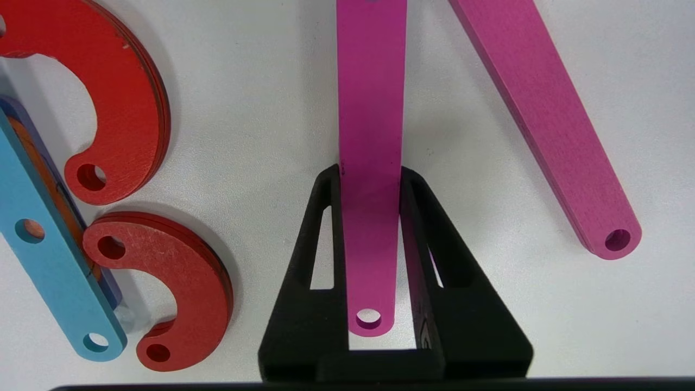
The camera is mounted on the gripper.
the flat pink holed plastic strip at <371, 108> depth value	103 mm
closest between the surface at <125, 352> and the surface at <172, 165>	the surface at <172, 165>
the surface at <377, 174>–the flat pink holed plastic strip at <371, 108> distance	20 mm
